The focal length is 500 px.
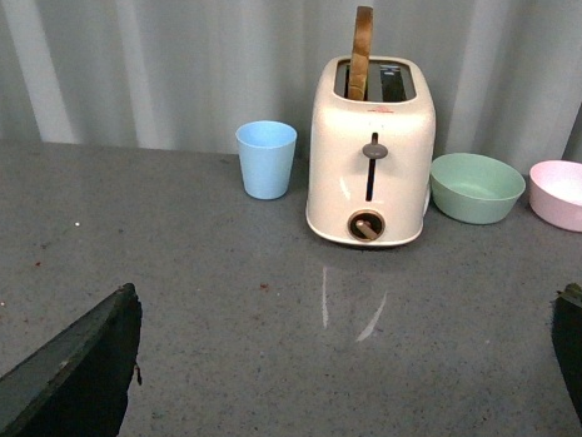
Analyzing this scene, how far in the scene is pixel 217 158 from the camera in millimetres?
766

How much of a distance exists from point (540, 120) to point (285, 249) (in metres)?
0.394

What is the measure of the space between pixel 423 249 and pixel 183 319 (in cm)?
28.2

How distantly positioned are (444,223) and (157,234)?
355 mm

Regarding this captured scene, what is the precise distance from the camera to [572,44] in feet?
1.950

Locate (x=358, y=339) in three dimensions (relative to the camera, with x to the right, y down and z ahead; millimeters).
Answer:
(63, 111, 464)

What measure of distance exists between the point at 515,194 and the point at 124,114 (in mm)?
578

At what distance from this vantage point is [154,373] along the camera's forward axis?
1.407 ft

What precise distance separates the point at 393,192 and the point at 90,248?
13.53 inches

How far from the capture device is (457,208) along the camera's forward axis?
623 mm

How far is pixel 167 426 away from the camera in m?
0.388

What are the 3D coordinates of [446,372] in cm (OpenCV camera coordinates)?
(13.5, 13.3, 43.5)

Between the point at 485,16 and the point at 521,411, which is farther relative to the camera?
the point at 485,16

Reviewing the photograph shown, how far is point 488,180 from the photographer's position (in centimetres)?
69.2

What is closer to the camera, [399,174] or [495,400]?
[495,400]

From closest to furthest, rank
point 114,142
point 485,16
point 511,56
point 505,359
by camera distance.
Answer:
point 505,359
point 485,16
point 511,56
point 114,142

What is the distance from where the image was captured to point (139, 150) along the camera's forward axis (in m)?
0.782

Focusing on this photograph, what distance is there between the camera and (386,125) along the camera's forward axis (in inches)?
19.09

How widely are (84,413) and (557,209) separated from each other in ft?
2.123

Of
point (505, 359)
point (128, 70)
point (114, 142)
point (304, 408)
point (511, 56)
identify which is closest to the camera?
point (304, 408)

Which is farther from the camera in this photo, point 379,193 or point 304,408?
point 379,193

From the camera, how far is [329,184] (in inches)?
20.96

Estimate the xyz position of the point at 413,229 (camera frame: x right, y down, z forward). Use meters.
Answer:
(0.137, 0.012, 0.558)
